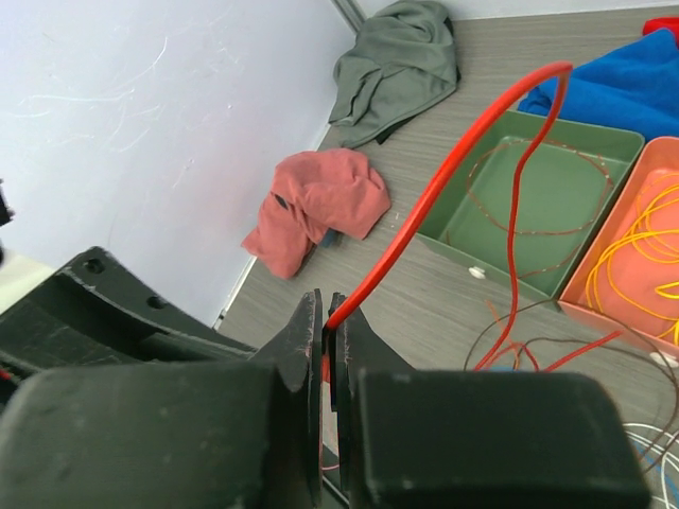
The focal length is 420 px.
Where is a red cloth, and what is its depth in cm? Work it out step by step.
Position in the image: (331, 188)
Edge pixels: (284, 159), (324, 234)
Span in the image = √((324 - 284)² + (234 - 159)²) = 85 px
Real span ≈ 13.3 cm
Distance from the camera = focal length · real span / span in the image = 420 · 13.3 / 85 = 65.7 cm
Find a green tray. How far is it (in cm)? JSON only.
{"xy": [562, 186], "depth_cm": 50.5}
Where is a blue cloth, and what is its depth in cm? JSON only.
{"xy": [626, 89], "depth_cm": 45.9}
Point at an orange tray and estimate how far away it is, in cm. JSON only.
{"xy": [634, 275], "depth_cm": 42.6}
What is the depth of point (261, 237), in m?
0.73
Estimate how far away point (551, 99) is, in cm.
50.1
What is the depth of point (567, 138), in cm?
50.0
